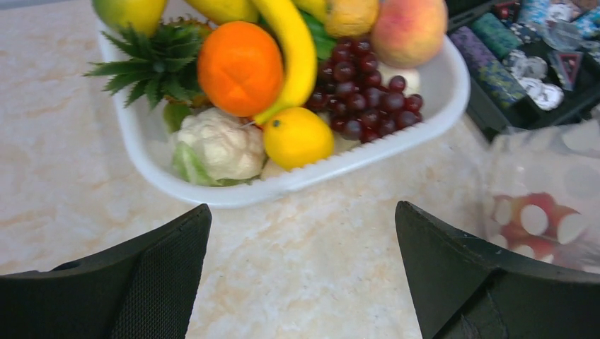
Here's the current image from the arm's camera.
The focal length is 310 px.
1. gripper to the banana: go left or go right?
left
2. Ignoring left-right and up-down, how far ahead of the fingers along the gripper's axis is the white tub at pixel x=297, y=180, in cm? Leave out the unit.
7.7
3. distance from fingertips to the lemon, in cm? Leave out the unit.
13.9
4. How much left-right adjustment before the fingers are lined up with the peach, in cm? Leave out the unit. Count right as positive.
10.2
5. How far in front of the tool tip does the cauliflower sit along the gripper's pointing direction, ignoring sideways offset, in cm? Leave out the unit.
13.3
